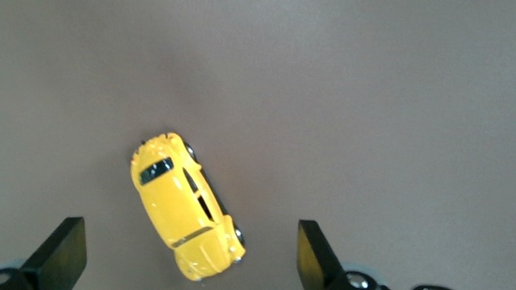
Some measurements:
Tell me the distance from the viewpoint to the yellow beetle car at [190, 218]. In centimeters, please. roughly 23.7 centimeters
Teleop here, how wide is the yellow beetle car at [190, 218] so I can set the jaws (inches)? roughly 1.8 inches
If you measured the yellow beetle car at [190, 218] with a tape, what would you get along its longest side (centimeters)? roughly 10.2 centimeters
